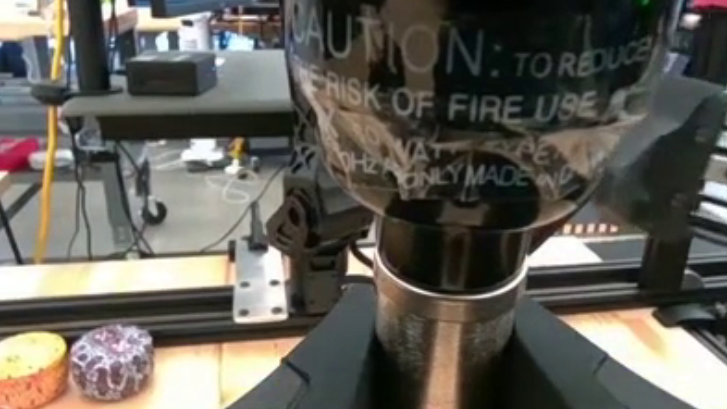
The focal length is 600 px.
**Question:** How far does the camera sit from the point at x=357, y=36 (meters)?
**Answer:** 0.061m

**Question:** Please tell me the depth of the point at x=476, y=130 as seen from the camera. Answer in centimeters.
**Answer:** 6.2cm

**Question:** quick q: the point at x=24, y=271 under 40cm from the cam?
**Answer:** no

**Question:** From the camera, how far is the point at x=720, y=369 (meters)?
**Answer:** 0.472m

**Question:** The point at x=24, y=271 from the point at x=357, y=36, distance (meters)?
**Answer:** 0.599m

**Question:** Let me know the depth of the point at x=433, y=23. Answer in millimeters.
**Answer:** 57mm

